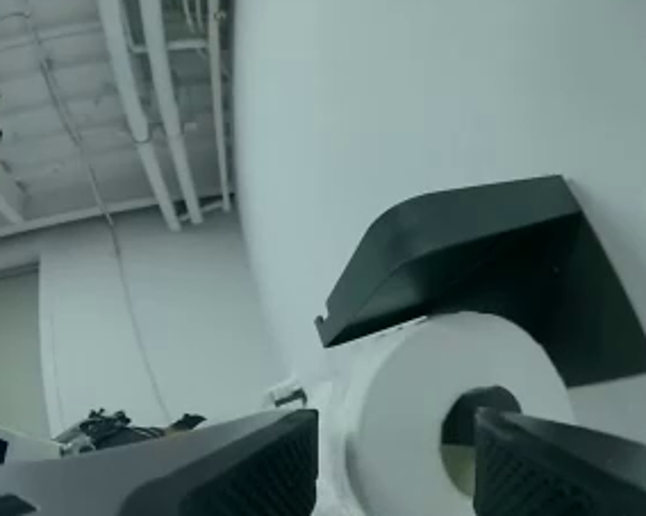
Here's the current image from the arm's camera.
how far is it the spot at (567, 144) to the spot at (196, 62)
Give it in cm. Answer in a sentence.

I'd say 200 cm.

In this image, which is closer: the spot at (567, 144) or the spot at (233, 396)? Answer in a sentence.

The spot at (567, 144) is the nearer one.

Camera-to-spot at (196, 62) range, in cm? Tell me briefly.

Depth: 167 cm.

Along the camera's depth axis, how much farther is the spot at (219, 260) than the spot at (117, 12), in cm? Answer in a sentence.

The gap is 137 cm.

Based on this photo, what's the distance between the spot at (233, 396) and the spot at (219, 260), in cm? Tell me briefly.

Close to 95 cm.

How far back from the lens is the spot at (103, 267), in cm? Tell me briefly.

Looks like 237 cm.

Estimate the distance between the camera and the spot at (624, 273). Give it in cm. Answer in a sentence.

The camera is 11 cm from the spot at (624, 273).

